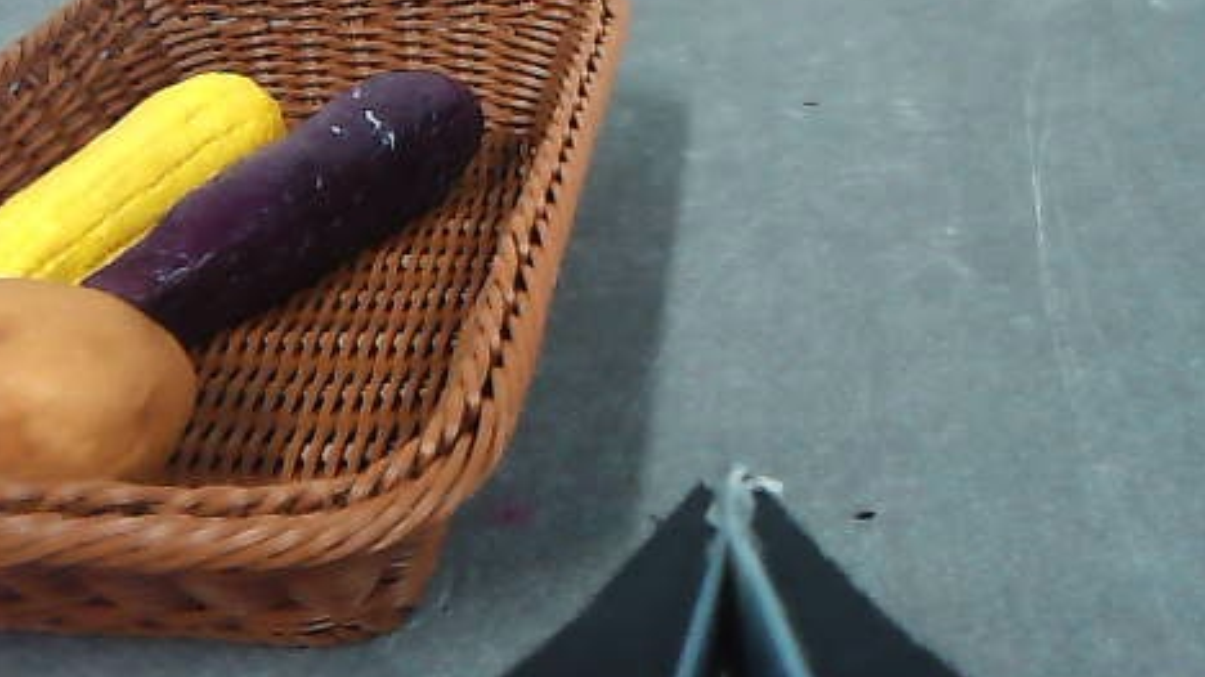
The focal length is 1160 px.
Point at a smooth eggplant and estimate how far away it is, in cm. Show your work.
Position in the image: (287, 204)
Edge pixels: (255, 152), (332, 271)
Size in the image = √((332 − 255)² + (271 − 152)²) = 142 px
True size ≈ 4.0 cm
Depth = focal length × true size ÷ size in the image = 1160 × 4.0 ÷ 142 = 32.7 cm
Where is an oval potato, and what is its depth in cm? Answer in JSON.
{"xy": [32, 384], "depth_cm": 23.0}
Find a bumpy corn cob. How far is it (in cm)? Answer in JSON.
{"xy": [114, 173], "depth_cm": 32.6}
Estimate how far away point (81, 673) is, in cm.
25.0
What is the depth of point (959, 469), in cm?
30.7
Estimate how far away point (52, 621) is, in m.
0.246
